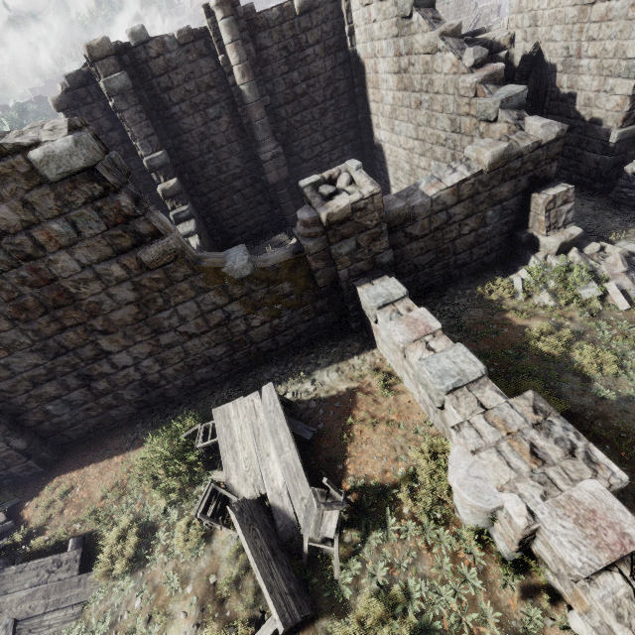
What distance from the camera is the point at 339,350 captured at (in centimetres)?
812

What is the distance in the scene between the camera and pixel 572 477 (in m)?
3.53

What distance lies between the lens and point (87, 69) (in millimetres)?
10961

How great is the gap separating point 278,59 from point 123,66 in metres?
5.53

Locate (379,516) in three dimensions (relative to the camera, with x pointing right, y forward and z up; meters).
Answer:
(0.96, 4.93, -3.09)

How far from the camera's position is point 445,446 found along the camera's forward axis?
531cm

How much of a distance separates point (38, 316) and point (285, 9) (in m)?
13.1

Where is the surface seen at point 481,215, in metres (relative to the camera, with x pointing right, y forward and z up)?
(4.06, 7.85, 2.51)

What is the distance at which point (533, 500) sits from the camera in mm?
3480

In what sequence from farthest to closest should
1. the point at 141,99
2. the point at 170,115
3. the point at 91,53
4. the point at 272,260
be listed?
1. the point at 170,115
2. the point at 141,99
3. the point at 91,53
4. the point at 272,260

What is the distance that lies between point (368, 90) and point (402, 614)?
1588 cm

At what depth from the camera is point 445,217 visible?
24.8ft

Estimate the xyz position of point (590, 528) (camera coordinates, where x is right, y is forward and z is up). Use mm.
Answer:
(2738, 3180, -2112)

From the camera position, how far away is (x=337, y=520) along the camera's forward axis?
15.1 feet

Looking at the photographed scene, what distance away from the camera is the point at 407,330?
569cm

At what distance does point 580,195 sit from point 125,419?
51.0 ft

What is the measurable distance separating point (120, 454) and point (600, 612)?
865 cm

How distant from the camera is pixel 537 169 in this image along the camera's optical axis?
752 centimetres

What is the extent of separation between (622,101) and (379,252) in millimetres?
8884

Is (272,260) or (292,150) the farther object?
(292,150)

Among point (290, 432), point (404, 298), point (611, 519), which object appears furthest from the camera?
point (404, 298)

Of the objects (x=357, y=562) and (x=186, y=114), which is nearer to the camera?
(x=357, y=562)

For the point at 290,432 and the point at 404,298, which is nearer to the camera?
the point at 290,432
